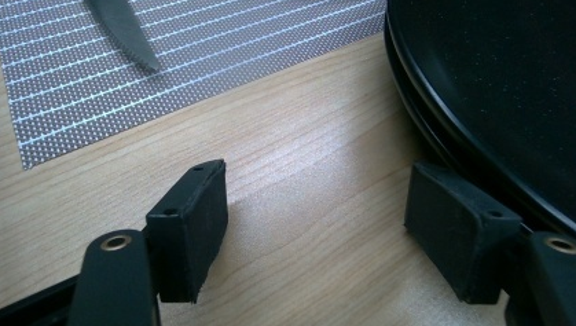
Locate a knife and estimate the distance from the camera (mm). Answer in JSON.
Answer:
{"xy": [124, 30], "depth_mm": 148}

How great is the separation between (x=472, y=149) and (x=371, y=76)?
0.077m

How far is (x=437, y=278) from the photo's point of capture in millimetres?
99

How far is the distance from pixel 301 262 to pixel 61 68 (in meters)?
0.141

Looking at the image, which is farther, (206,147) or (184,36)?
(184,36)

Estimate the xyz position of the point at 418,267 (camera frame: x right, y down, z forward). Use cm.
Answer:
(4.4, 3.5, 10.0)

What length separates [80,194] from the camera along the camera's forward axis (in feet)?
0.354

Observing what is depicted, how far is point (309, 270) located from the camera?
0.322 ft

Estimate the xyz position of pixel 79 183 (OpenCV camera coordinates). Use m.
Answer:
(-0.077, 0.008, 0.110)

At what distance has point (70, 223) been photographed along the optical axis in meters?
0.102

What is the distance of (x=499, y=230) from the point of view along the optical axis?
0.207 ft

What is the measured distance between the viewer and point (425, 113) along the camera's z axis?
0.096 metres

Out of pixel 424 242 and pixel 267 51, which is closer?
pixel 424 242

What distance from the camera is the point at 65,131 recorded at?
4.78 inches

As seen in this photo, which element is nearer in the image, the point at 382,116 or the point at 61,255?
the point at 61,255

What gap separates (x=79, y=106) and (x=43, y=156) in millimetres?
26

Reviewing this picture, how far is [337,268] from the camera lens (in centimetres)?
9.9

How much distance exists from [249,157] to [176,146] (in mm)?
30
